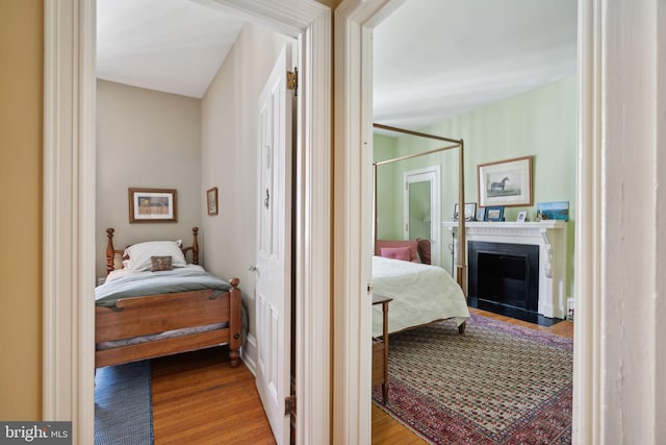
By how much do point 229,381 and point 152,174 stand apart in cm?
313

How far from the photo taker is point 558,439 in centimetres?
167

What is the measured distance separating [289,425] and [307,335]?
526 mm

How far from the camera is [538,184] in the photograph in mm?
3938

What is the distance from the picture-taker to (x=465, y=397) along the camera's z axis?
2.04 metres

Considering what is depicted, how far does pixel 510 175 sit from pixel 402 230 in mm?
2287

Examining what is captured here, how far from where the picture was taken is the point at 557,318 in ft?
12.2

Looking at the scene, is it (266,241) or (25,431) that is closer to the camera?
(25,431)

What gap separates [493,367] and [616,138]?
7.93 ft

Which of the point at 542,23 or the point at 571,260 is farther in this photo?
the point at 571,260

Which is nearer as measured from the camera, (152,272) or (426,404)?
(426,404)

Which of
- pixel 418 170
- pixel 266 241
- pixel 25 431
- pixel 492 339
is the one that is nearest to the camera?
pixel 25 431

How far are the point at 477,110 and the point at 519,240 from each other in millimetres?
1972

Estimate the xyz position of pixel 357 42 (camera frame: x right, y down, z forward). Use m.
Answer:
(0.11, -0.78, 1.37)

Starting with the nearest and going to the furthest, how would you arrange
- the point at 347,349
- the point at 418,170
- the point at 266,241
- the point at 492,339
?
the point at 347,349
the point at 266,241
the point at 492,339
the point at 418,170

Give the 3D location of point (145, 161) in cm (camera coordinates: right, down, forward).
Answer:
(-250, -82, 421)

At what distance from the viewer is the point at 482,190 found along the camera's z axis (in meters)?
4.57

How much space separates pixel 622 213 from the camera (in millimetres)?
554

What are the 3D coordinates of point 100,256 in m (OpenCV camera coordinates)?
(-2.98, 0.44, 4.06)

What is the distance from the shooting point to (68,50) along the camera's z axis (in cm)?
93

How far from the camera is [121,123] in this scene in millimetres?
4070

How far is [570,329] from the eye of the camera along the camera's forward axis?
330 centimetres

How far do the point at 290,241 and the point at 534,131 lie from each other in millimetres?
3857
